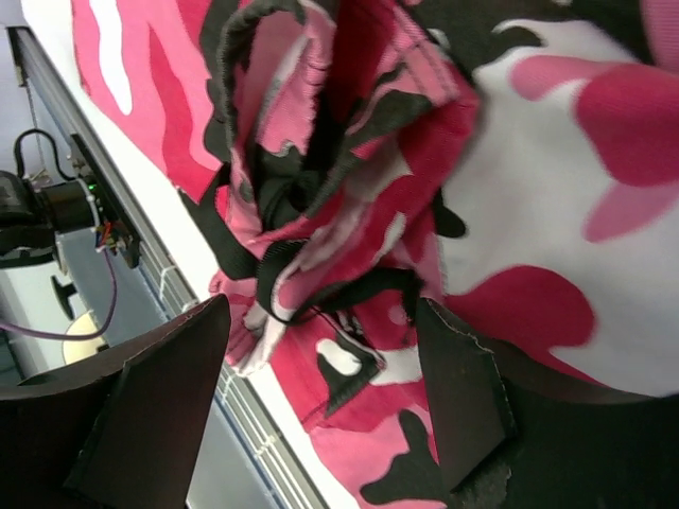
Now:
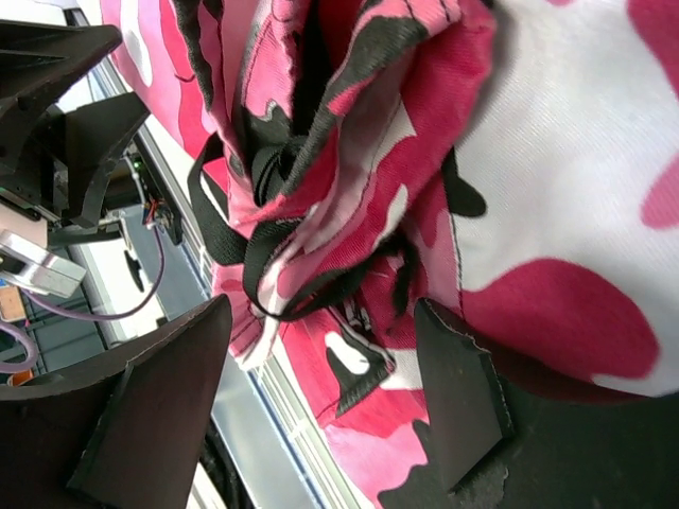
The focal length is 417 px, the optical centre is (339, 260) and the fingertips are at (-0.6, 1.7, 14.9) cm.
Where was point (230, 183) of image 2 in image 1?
[231, 208]
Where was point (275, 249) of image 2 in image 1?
[284, 265]
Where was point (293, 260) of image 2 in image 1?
[293, 276]
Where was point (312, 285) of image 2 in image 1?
[317, 296]
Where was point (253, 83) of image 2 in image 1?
[270, 125]
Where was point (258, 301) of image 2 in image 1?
[270, 308]
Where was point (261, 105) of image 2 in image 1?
[276, 144]
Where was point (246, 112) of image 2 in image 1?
[260, 149]
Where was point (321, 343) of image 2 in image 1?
[312, 350]
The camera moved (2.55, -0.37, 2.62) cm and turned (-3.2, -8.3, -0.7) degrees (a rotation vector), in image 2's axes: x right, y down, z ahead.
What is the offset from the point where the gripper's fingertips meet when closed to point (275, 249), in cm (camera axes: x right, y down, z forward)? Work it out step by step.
In image 1: (284, 265)
Lens distortion: small
With the camera's turn undone = (284, 265) rotated by (3.2, 8.3, 0.7) degrees = (345, 241)
Shift in x = 345 - 275 = 70 px
Pixels from centre = 345 - 339 = 6 px
Depth = (focal length × move right - pixels from centre × move ahead) / shift = (417 × 2.55 - 6 × 2.62) / 70 = (1063.35 - 15.72) / 70 = 1047.63 / 70 = 15.0 cm
Right of the camera = (x - centre x) × depth / focal length = (275 - 339) × 15.0 / 417 = -2.3 cm
Down from the camera = (y - centre y) × depth / focal length = (249 - 260) × 15.0 / 417 = -0.4 cm
From the fingertips = (right, down, depth) - fingertips = (-2.3, -0.4, 15.0) - (-0.6, 1.7, 14.9) = (-1.7, -2.1, 0.1) cm
Between the fingers? no
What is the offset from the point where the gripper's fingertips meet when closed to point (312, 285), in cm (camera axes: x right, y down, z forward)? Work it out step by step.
In image 1: (317, 296)
Lens distortion: small
With the camera's turn undone = (317, 296) rotated by (3.2, 8.3, 0.7) degrees = (377, 273)
Shift in x = 377 - 312 = 65 px
Pixels from centre = 377 - 339 = 38 px
Depth = (focal length × move right - pixels from centre × move ahead) / shift = (417 × 2.55 - 38 × 2.62) / 65 = (1063.35 - 99.56) / 65 = 963.79 / 65 = 14.8 cm
Right of the camera = (x - centre x) × depth / focal length = (312 - 339) × 14.8 / 417 = -1.0 cm
Down from the camera = (y - centre y) × depth / focal length = (285 - 260) × 14.8 / 417 = 0.9 cm
From the fingertips = (right, down, depth) - fingertips = (-1.0, 0.9, 14.8) - (-0.6, 1.7, 14.9) = (-0.4, -0.8, -0.1) cm
Between the fingers? maybe
